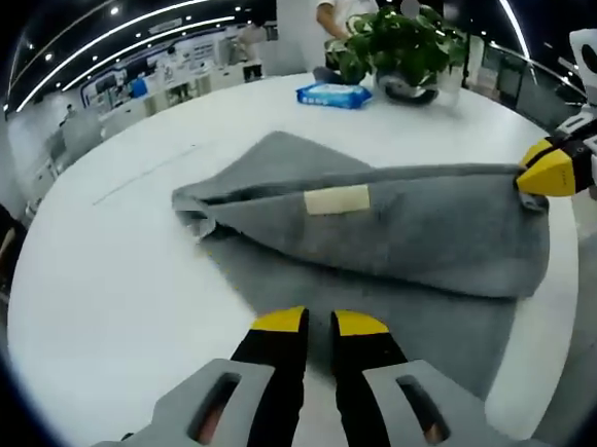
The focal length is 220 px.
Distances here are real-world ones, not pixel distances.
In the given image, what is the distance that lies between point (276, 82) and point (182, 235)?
0.809 m

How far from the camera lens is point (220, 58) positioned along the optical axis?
7.736 ft

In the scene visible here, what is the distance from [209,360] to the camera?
11.4 cm

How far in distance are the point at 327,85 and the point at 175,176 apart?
1.428 feet

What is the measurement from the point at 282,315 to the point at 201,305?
8.1cm

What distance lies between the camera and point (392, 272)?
0.417 ft

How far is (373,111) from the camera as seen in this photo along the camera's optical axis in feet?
1.374

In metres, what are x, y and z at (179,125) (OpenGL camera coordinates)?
(-0.316, 0.251, -0.469)

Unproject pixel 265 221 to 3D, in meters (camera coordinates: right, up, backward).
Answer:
(-0.023, 0.001, -0.149)

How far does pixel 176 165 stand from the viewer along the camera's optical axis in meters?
0.302

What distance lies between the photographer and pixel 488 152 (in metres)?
0.290

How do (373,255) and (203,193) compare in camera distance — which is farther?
(203,193)

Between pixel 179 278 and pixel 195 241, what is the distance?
4.0cm

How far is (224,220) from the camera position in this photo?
0.169 meters

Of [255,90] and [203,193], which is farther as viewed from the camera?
[255,90]

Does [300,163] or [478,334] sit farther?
[300,163]

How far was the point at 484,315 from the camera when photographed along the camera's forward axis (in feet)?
0.332

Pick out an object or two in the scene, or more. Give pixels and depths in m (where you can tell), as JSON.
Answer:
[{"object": "big white round table", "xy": [111, 289]}, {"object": "pot", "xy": [408, 90], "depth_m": 0.424}, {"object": "gray towel", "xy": [389, 237], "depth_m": 0.128}]
